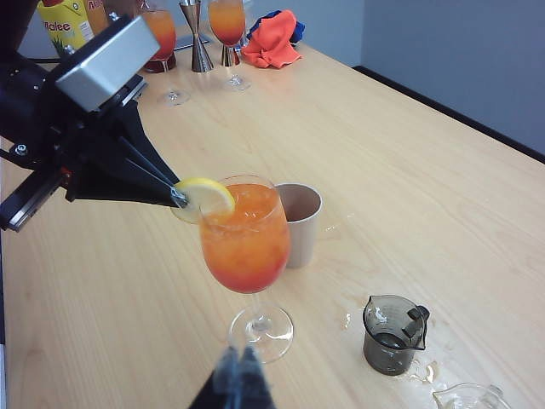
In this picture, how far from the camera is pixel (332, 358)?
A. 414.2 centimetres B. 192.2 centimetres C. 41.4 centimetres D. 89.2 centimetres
C
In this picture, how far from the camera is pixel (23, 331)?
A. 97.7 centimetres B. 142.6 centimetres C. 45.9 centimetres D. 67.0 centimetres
C
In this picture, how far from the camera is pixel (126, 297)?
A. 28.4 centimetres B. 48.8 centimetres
B
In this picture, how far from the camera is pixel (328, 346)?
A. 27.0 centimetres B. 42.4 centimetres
B
